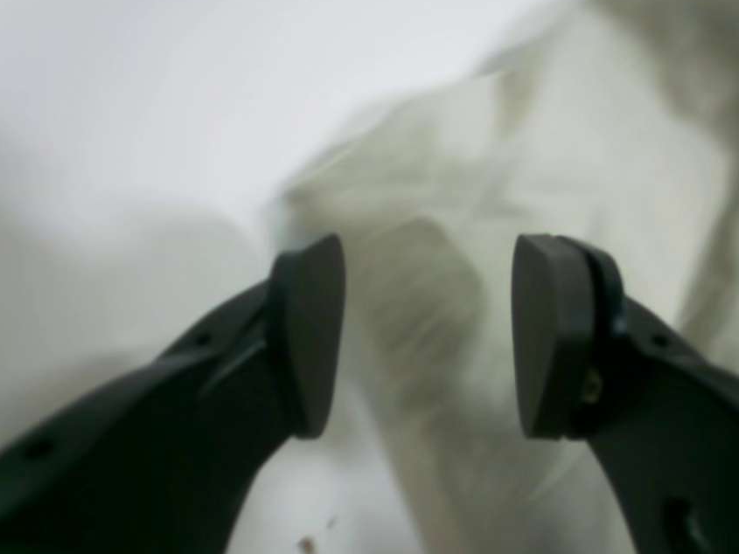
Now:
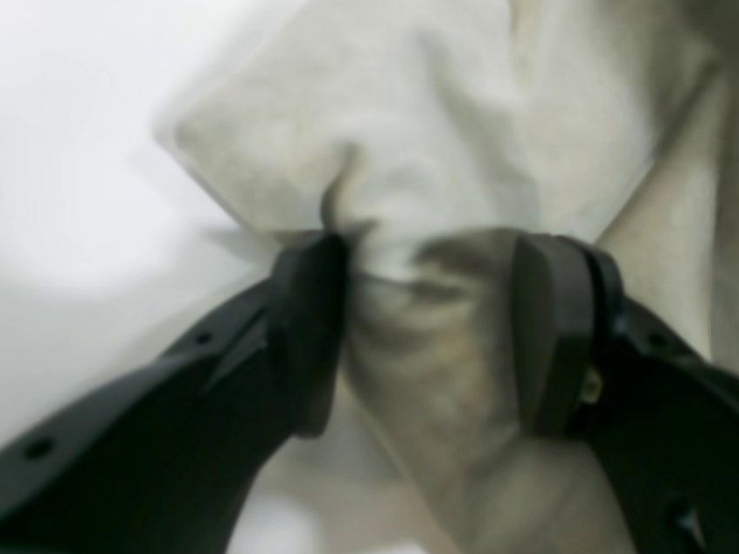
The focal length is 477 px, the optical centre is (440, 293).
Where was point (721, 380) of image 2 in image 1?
on the gripper
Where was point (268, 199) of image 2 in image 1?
[704, 162]
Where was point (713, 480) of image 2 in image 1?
on the gripper
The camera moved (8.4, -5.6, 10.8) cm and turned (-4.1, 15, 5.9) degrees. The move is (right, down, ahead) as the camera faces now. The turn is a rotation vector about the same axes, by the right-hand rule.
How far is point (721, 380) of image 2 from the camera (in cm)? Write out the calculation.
Match in image 1: it moves with the camera, so can't triangulate
Depth by eye ≈ 6.7 cm
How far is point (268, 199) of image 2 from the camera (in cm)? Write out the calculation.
Match in image 1: (704, 162)
Lens distortion: small
With the camera's turn undone = (704, 162) rotated by (4.1, -15, -5.9) degrees = (548, 121)
Disparity in x = 548 − 268 = 280 px
Pixels from centre = 548 − 440 = 108 px
Depth = (focal length × move right − pixels from centre × move ahead) ÷ disparity = (477 × 8.4 − 108 × 10.8) ÷ 280 = (4006.8 − 1166.4) ÷ 280 = 2840.4 ÷ 280 = 10.1 cm
